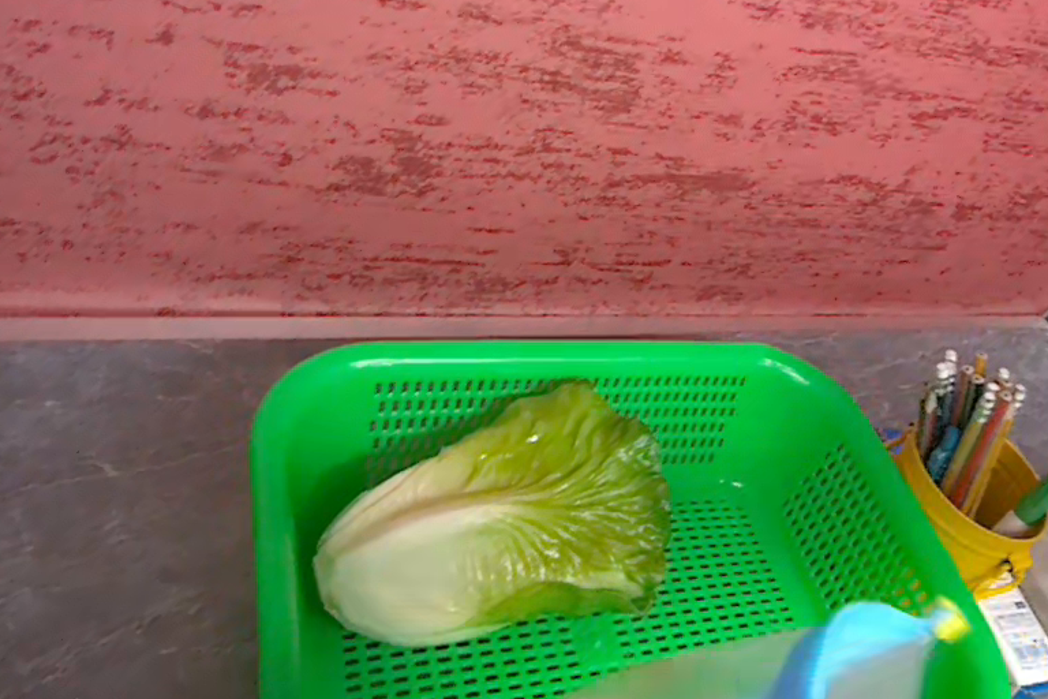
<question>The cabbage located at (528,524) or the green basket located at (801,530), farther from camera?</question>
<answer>green basket</answer>
